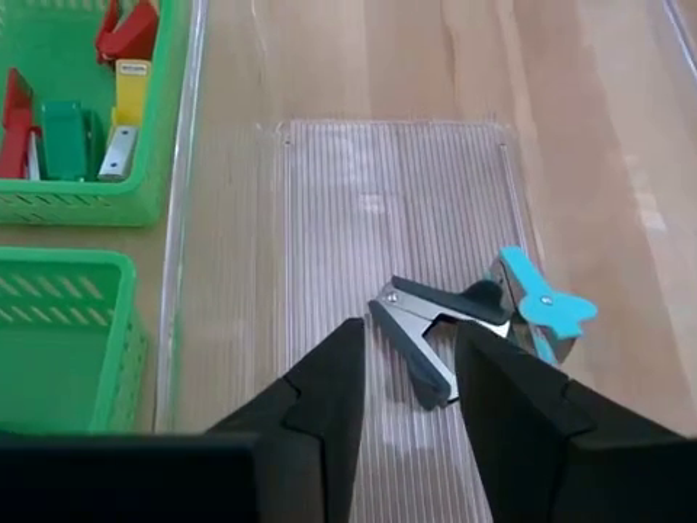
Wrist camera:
distance camera the black staple remover at x=431, y=314
A. 19.7 cm B. 36.9 cm
Answer:
A
depth from camera for point x=533, y=179
A. 35.0 cm B. 24.3 cm
Answer:
B
Please verify whether the lens is less than 4 cm from point x=500, y=352.
A. No B. Yes
Answer:
A
If you stretched a string from point x=587, y=186 straight to the black staple remover at x=431, y=314, how long would it be?
A. 5.7 cm B. 53.1 cm C. 12.1 cm D. 25.3 cm
Answer:
C
How far from the camera would you say point x=417, y=361 is?
A. 37.7 cm B. 9.9 cm C. 19.3 cm
Answer:
C
